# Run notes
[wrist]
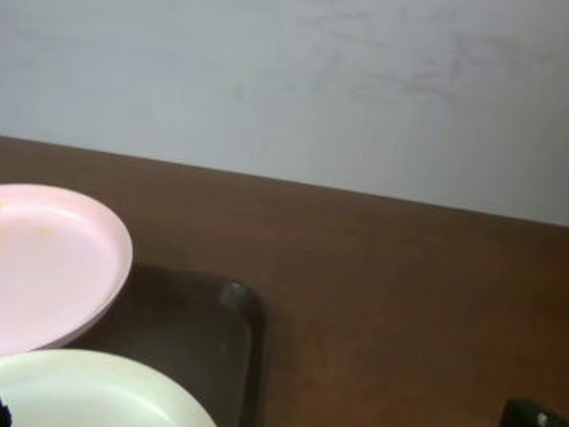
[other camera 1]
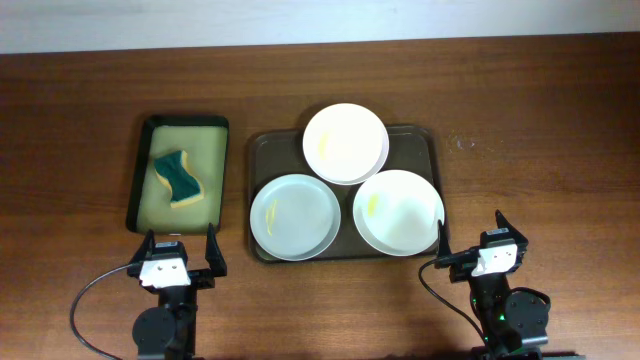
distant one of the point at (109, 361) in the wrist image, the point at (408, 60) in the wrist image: the point at (408, 60) in the wrist image
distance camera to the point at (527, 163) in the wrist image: 60.3 cm
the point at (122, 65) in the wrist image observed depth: 57.3 cm
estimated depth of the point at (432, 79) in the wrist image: 56.8 cm
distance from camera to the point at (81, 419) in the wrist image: 26.8 cm
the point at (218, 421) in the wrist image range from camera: 29.4 cm
